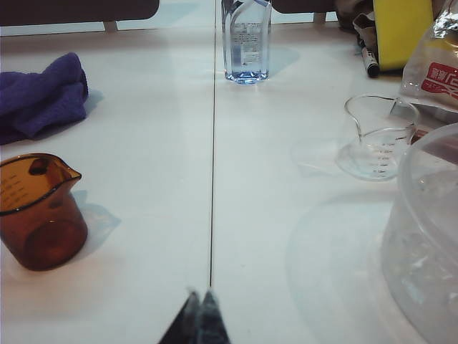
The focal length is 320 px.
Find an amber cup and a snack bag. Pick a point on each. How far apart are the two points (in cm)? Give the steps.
Amber cup: pixel (40, 211), depth ≈ 19.8 cm
Snack bag: pixel (437, 67), depth ≈ 32.5 cm
Difference across the image ≈ 34.5 cm
Depth difference = 32.5 - 19.8 = 12.7 cm
Straight-line distance = sqrt(difference across the image^2 + depth difference^2) = sqrt(34.5^2 + 12.7^2) = 36.8 cm
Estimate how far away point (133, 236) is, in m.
0.247
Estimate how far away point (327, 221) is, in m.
0.252
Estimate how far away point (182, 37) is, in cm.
59.6
